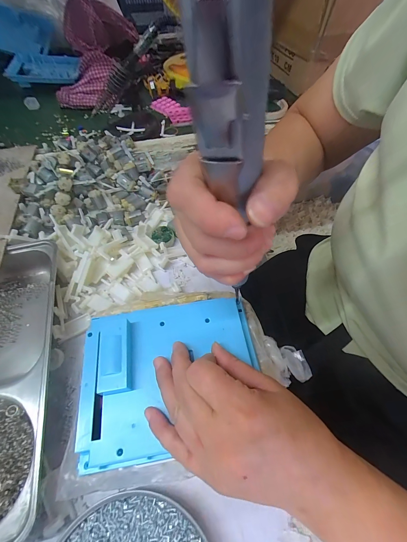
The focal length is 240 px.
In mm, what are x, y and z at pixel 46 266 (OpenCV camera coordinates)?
(-207, -6, 322)

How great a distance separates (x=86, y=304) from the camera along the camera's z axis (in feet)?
0.985

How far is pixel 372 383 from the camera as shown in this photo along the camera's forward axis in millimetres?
334

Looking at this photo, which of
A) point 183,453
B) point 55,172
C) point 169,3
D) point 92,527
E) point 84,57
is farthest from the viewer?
point 84,57

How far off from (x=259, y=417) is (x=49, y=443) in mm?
217

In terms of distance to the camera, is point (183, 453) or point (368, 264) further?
point (368, 264)

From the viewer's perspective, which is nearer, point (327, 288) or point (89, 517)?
point (89, 517)

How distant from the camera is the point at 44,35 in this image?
0.628 meters

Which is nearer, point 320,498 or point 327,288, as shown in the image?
point 320,498

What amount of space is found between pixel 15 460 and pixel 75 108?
2.079ft

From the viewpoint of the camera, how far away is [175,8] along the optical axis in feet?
1.603

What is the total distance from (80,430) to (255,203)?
215mm

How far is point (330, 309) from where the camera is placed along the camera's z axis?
0.339 m

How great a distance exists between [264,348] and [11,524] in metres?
0.240

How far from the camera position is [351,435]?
0.329 metres

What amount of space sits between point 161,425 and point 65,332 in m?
0.168

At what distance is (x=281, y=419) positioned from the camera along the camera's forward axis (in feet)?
0.499

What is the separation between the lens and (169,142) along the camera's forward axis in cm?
46.6

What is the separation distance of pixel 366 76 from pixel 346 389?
1.195 feet

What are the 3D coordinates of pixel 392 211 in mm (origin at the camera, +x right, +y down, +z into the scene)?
(145, -46, 189)

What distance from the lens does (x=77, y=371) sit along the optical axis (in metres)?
0.271

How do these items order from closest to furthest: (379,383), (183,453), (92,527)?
1. (183,453)
2. (92,527)
3. (379,383)

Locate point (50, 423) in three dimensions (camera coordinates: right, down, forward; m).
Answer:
(-0.152, 0.152, 0.243)
